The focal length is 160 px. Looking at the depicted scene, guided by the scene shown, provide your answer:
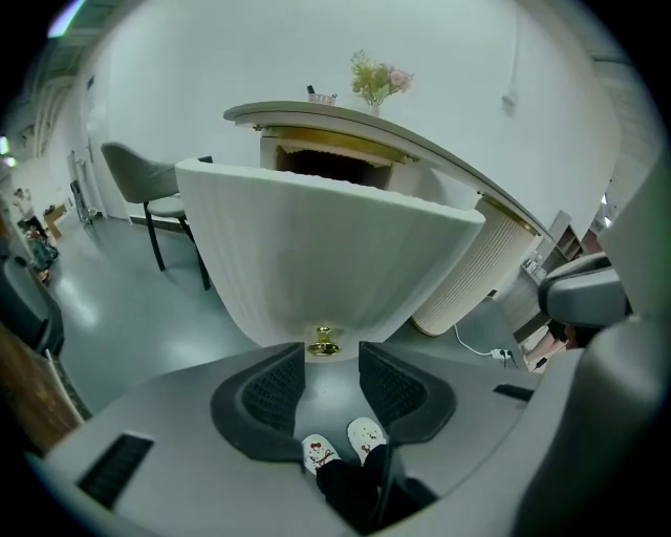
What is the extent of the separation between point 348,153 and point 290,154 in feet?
0.484

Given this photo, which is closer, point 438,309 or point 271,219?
point 271,219

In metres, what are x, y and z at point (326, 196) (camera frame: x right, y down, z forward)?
(-0.003, -0.028, 0.061)

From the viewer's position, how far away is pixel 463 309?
658 millimetres

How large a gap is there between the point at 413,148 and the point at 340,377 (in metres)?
0.766

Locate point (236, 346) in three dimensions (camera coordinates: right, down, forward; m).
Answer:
(-0.446, 0.371, 0.615)

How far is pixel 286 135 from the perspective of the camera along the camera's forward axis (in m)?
0.257

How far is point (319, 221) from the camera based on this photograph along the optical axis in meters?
0.069

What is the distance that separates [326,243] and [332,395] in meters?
0.699

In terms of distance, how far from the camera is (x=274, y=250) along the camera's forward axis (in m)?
0.083

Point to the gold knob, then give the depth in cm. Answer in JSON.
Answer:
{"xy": [323, 341], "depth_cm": 12.1}

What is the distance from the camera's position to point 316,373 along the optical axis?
0.579 metres

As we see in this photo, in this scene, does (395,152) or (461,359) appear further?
(461,359)

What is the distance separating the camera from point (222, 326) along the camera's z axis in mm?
662

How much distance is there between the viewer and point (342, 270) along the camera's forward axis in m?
0.088

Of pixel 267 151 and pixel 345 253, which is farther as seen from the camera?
pixel 267 151

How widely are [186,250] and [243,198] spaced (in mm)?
1434

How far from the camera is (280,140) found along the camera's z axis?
0.266 meters
